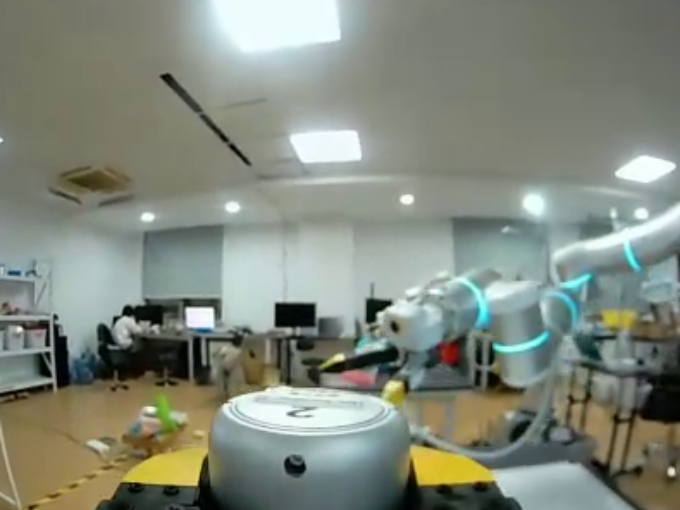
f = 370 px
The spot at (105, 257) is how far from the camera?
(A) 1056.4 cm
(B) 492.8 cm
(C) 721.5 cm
(B)
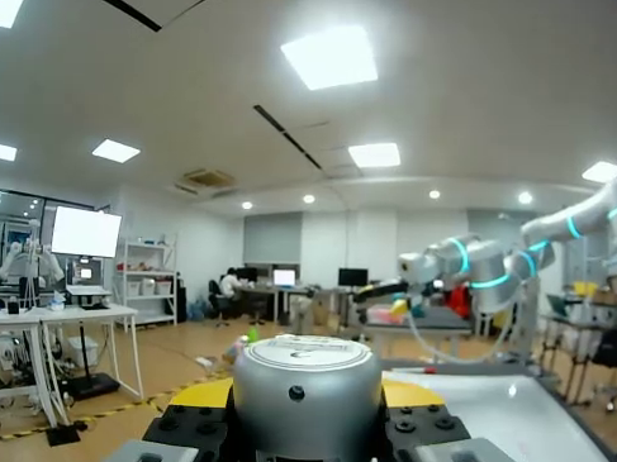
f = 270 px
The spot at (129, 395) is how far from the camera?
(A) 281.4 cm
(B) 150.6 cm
(B)
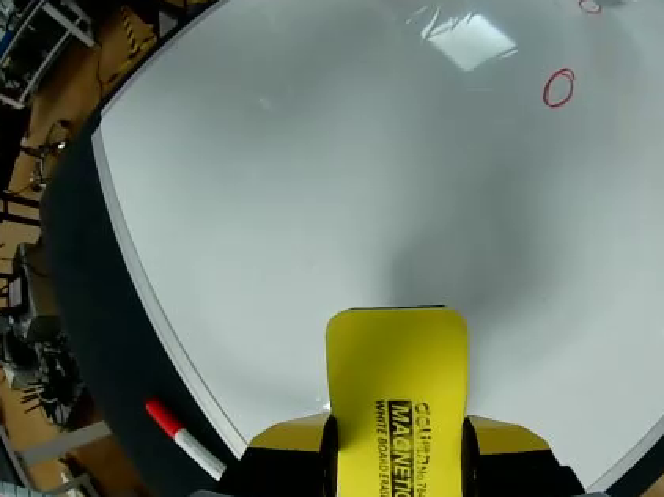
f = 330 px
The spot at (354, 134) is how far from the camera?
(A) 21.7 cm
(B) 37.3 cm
(A)
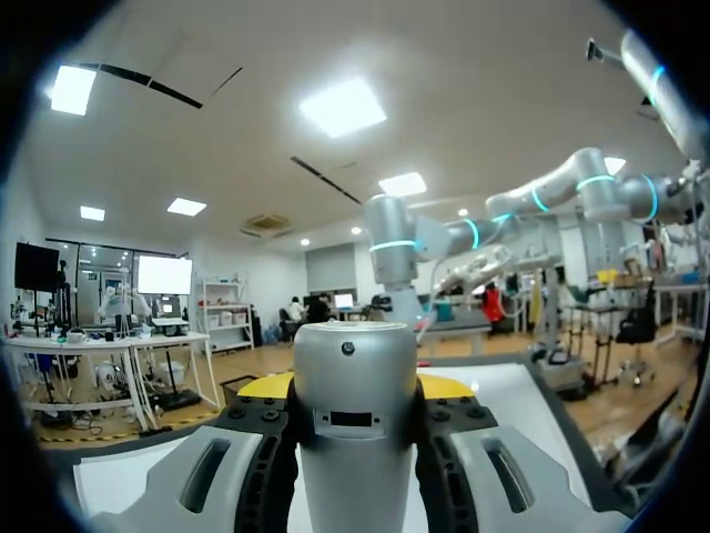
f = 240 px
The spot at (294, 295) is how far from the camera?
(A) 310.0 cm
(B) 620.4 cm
(B)
